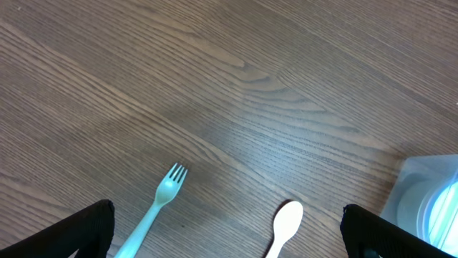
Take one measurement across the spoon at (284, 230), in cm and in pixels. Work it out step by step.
Actual size: about 2.9 cm
Edges: (273, 227), (294, 233)
Size in pixels = sqrt((294 - 273)^2 + (233 - 227)^2) = 22 px
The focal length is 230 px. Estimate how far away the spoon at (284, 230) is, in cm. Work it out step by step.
Distance = focal length * actual size / size in pixels = 230 * 2.9 / 22 = 30.3 cm
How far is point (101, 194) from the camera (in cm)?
29.9
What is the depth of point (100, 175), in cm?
30.1
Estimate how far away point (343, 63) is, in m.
0.335
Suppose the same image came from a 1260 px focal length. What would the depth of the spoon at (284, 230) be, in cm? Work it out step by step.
Distance = focal length * actual size / size in pixels = 1260 * 2.9 / 22 = 166.1 cm
